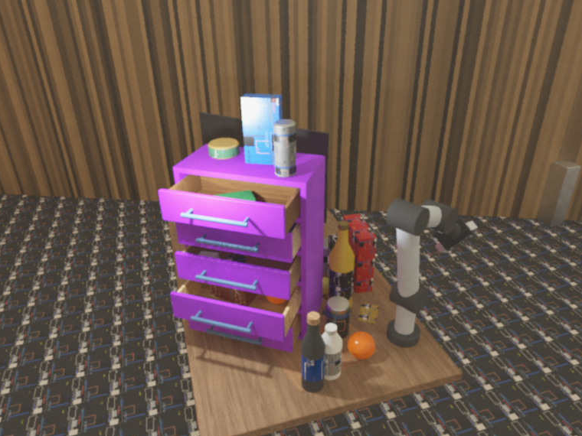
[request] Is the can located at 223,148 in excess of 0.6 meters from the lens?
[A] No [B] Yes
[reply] B
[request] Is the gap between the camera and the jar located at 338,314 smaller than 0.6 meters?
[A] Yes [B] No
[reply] B
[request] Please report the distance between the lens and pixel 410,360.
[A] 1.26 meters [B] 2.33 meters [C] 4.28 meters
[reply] A
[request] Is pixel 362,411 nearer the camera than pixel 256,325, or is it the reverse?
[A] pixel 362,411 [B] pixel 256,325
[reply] B
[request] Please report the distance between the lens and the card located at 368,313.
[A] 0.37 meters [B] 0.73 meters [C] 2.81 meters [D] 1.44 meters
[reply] D
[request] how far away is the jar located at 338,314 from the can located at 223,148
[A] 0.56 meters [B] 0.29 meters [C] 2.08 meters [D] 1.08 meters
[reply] A
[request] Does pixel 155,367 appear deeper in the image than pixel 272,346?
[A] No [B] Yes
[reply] B
